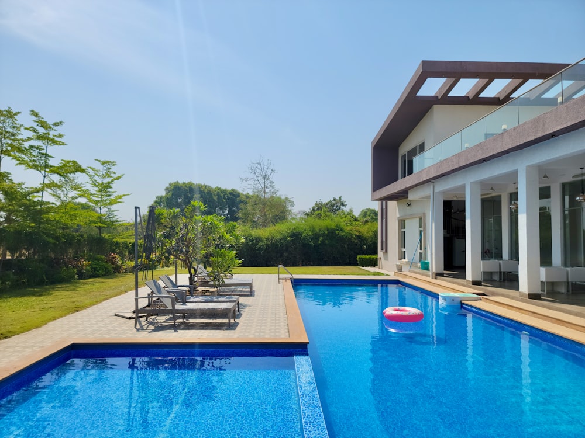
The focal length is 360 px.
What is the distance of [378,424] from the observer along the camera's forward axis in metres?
3.83

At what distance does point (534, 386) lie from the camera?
480 centimetres

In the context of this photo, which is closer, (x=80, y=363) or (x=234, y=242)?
(x=80, y=363)

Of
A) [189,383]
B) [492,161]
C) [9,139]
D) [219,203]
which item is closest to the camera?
[189,383]

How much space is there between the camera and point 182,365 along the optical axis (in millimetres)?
5227

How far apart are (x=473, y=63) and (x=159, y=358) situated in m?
12.8

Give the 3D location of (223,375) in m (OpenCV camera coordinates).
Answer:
(-0.95, 2.16, 4.91)

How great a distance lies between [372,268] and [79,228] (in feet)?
73.8

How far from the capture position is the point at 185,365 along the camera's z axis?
521 cm

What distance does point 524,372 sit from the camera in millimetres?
5316

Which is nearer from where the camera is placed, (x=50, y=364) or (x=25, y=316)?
(x=50, y=364)

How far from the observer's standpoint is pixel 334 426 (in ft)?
12.5

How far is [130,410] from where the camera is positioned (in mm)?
3990

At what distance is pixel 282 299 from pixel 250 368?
456cm

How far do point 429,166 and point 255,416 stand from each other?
11.8 metres

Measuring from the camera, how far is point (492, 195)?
45.6ft

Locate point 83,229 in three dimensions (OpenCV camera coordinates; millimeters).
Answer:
(-13387, 655, 22781)

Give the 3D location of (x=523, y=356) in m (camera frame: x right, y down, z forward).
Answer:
(3.90, 2.32, 5.99)

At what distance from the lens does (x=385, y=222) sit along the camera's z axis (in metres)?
21.0

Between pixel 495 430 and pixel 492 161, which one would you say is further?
pixel 492 161

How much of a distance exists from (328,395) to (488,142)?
26.9 feet

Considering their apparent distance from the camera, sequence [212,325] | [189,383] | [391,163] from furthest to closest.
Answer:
[391,163]
[212,325]
[189,383]

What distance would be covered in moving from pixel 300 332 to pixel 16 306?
7.26m
